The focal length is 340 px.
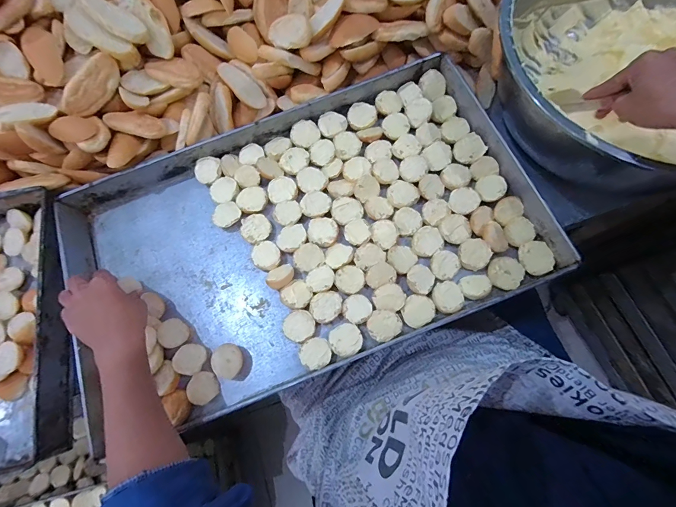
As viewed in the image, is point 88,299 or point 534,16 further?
point 534,16

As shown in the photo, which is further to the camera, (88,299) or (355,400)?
(355,400)

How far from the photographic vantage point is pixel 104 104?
477mm

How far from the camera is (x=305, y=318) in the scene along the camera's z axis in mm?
449

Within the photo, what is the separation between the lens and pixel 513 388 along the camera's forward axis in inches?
8.84

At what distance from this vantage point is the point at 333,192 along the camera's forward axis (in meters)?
0.497

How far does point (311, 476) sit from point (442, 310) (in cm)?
29.2

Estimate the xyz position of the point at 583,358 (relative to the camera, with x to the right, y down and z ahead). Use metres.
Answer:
(0.703, 0.301, 0.969)

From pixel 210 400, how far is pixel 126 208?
32.5 cm

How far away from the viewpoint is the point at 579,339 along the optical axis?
0.970 meters

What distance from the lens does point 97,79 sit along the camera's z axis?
1.502 feet

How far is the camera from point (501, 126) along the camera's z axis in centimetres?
50.7

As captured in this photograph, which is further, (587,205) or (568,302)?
(568,302)

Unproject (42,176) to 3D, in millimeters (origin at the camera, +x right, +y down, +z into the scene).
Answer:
(-435, -114, 500)

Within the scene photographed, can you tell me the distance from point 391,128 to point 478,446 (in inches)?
17.07

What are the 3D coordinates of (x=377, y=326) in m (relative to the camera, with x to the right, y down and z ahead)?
(0.051, 0.093, 0.434)

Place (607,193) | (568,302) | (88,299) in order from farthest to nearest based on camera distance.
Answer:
(568,302) → (607,193) → (88,299)

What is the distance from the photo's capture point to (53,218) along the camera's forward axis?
1.543ft

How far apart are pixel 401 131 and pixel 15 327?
60.8cm

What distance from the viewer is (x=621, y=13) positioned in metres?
0.517

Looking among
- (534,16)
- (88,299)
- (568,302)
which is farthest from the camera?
(568,302)

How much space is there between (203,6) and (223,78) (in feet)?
0.353

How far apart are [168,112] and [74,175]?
0.163 metres
